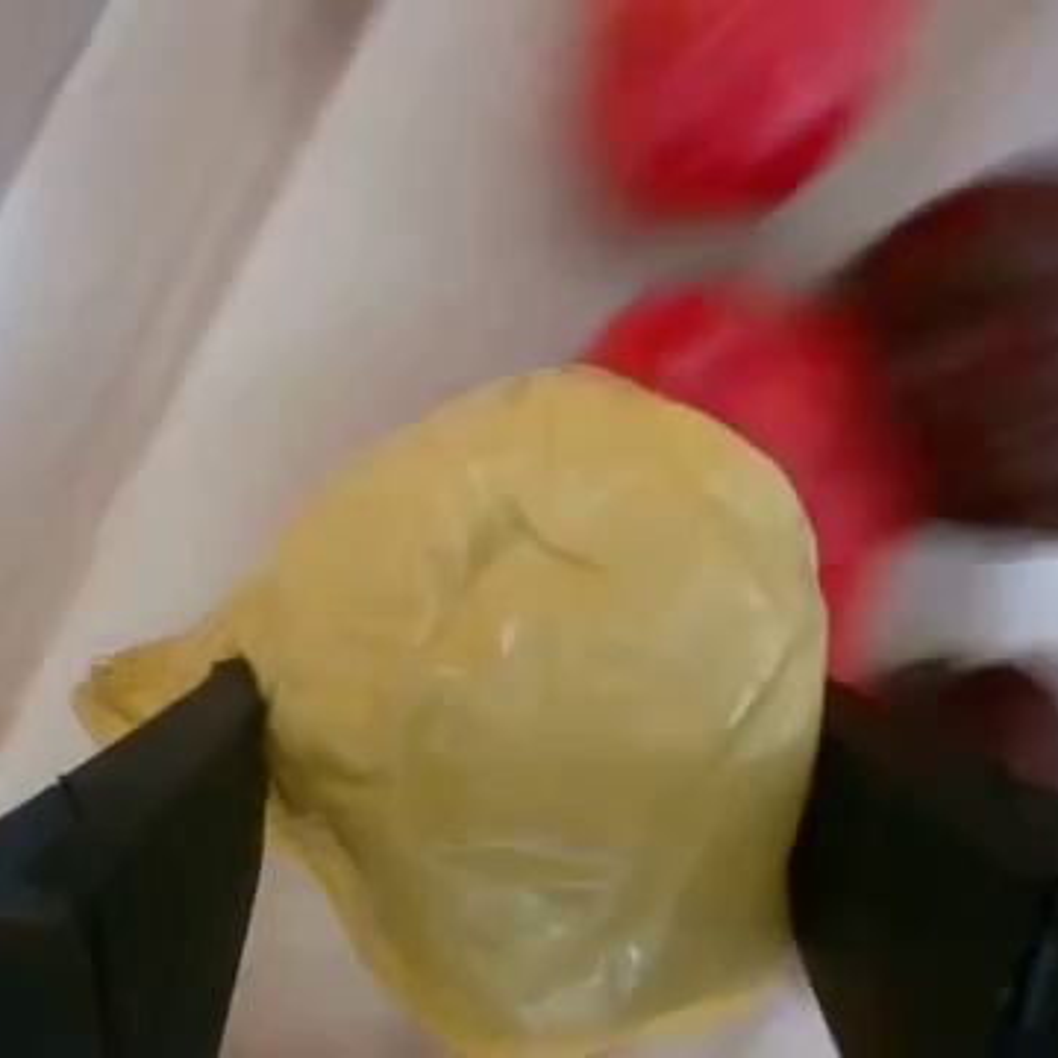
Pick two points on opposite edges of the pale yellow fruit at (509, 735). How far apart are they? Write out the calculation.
Physical size ~ 6.3 cm
Edge pixels: (344, 925), (760, 450)
Size in pixels = sqrt((760 - 344)**2 + (925 - 450)**2) = 631 px
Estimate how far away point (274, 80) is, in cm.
18.5
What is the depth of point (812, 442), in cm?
16.4
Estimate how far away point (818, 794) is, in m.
0.087
